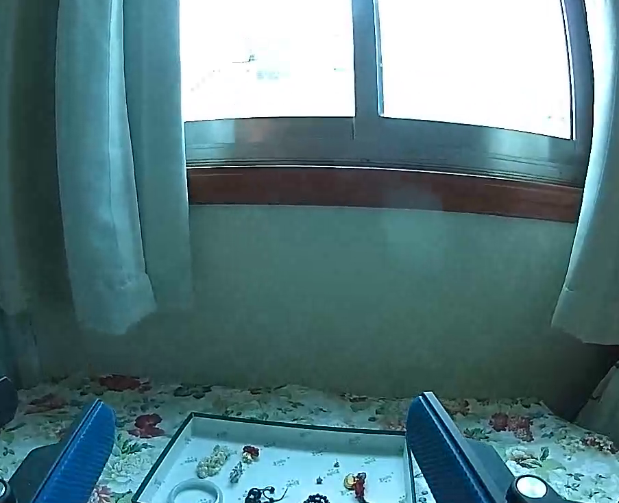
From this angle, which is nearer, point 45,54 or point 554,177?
point 45,54

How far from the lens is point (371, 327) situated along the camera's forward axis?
796 millimetres

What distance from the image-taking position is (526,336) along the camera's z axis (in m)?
0.780

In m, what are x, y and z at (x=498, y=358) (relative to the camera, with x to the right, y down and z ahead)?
(0.397, 0.210, 0.791)

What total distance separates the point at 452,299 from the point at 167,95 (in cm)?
63.4

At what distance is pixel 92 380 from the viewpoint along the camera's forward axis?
2.479 ft

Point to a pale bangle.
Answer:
[192,495]

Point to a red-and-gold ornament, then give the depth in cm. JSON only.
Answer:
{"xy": [354, 483], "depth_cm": 48.6}

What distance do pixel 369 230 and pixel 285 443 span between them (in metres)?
0.399

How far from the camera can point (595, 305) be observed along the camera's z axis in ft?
1.922

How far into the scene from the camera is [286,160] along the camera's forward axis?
88.2 centimetres

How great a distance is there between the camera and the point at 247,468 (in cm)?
51.5

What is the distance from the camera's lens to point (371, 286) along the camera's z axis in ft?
2.569

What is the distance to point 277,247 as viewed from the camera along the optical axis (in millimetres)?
779

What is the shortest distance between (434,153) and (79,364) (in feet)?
2.986

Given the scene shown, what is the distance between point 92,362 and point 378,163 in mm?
742

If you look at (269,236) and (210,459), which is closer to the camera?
(210,459)

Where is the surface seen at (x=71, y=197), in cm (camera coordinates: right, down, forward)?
(-35.7, -8.9, 56.3)

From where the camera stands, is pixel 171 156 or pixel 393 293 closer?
pixel 171 156
